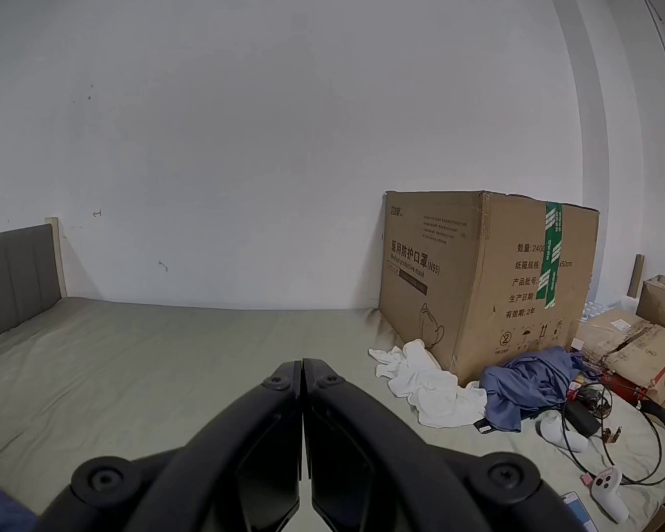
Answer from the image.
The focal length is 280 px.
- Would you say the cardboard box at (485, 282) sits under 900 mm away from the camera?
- yes
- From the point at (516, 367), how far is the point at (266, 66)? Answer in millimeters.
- About 1316 mm apart.
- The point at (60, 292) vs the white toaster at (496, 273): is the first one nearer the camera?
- I don't see any white toaster in this image.
